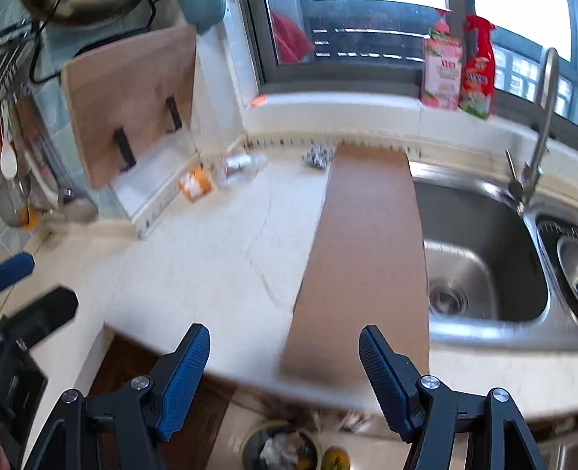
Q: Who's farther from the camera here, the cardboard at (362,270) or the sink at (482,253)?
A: The sink.
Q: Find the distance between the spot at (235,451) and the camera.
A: ~74.5 centimetres.
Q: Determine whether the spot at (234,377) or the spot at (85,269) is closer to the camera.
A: The spot at (234,377).
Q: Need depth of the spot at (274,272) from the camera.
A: ~38.8 centimetres.
